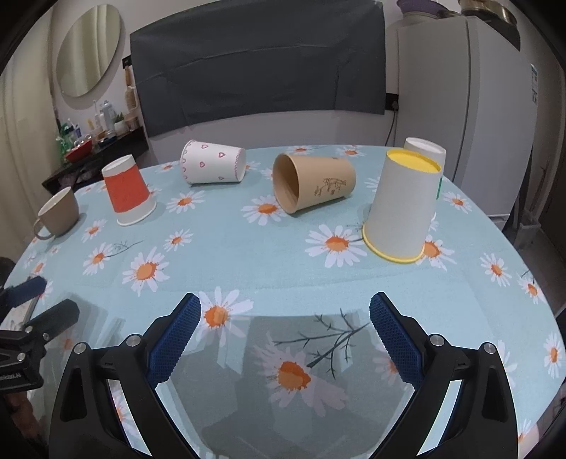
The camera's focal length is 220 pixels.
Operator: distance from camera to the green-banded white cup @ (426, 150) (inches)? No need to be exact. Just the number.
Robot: 7
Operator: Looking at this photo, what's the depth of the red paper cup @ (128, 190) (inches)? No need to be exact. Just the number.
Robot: 10
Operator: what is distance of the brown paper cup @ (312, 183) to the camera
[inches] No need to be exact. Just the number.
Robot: 9
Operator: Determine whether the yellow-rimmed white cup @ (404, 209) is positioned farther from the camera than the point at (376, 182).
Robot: no
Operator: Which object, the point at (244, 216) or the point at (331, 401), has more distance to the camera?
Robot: point at (244, 216)
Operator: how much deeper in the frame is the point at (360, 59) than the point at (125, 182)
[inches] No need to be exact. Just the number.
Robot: 17
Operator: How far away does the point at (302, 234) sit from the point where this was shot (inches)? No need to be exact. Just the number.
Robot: 9
